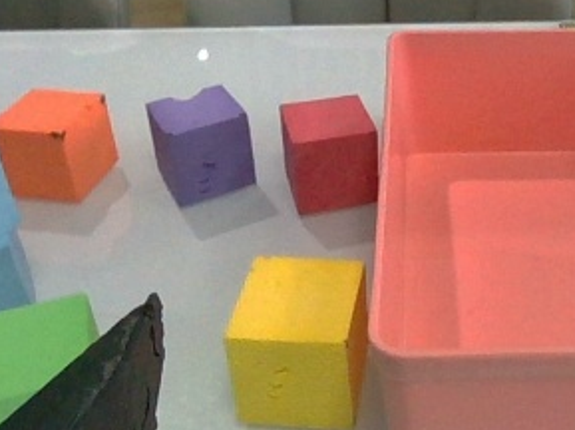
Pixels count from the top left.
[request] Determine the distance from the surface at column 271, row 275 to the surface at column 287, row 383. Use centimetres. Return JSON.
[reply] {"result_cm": 5.6}
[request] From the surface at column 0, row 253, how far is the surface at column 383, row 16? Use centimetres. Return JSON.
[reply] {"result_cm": 73.8}
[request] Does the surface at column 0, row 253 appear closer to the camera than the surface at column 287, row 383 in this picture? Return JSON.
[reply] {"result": false}
